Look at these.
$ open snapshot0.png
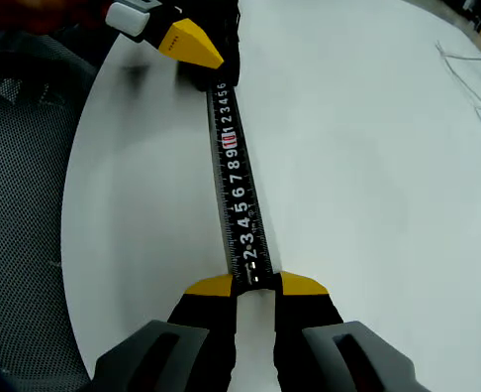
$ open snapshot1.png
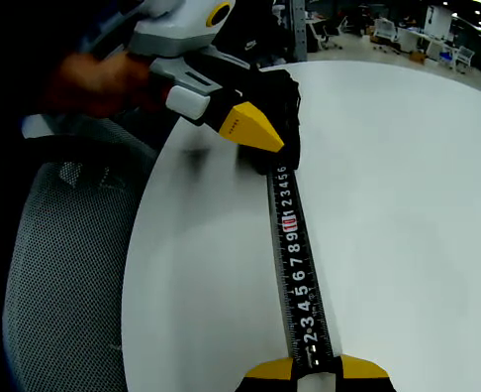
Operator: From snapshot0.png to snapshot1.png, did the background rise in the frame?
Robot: no
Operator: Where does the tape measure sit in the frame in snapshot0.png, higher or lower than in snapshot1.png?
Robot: higher
